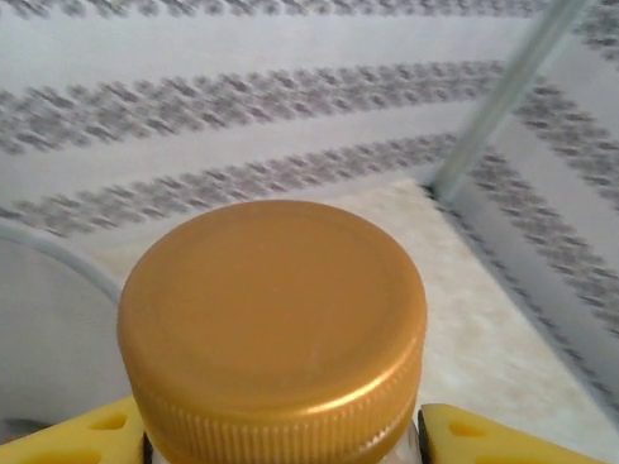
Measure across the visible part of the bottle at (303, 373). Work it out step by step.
Real size: about 3.8 cm
Edges: (128, 373), (419, 373)
Apparent size = 419 - 128 = 291 px
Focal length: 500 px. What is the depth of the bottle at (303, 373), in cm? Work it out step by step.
Depth = focal length * real size / apparent size = 500 * 3.8 / 291 = 6.5 cm
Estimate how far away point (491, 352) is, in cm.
68.0
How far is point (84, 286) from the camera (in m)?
0.28
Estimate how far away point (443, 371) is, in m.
0.64
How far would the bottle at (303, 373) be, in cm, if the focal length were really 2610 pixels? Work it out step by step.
Depth = focal length * real size / apparent size = 2610 * 3.8 / 291 = 34.1 cm
